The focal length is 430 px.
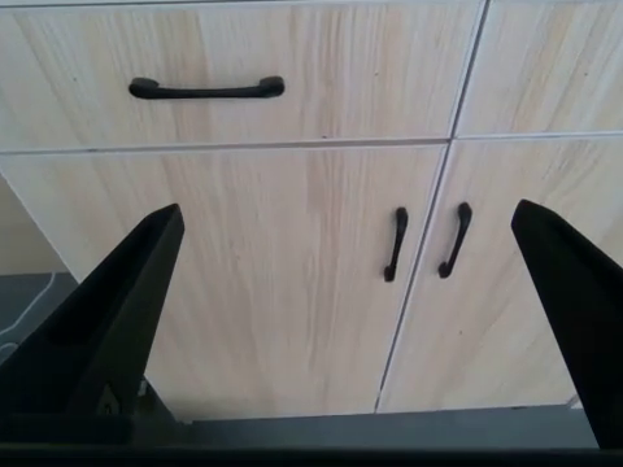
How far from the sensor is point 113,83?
36.9cm

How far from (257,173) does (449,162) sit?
219mm

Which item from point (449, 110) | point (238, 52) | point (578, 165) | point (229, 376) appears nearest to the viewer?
point (238, 52)

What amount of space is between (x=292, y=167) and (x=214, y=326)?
389mm

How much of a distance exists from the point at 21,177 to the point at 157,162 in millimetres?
143

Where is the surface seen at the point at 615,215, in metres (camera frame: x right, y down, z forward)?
(0.438, -0.025, 0.598)

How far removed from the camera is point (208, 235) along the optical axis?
53.9 cm

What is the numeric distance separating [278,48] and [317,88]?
0.052 metres

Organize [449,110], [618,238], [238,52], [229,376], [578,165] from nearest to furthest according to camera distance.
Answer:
[238,52] → [449,110] → [578,165] → [618,238] → [229,376]

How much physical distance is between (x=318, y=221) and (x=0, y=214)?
1.077 meters

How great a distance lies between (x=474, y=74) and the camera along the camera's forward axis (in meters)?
0.401

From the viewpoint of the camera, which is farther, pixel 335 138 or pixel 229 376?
pixel 229 376

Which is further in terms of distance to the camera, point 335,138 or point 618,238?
point 618,238

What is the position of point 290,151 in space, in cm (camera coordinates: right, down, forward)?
(-2.2, -8.6, 44.3)

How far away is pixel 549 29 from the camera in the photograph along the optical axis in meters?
0.377

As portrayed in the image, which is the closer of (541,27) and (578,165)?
(541,27)

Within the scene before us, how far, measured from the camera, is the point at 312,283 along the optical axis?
647mm

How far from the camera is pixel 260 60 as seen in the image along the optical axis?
363 millimetres

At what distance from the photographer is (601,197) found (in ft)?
1.889

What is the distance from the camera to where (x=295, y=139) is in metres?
0.432

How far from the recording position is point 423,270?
652 millimetres

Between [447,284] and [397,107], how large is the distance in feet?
1.219

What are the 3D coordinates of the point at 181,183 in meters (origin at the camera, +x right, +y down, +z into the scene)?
(-0.142, -0.054, 0.467)
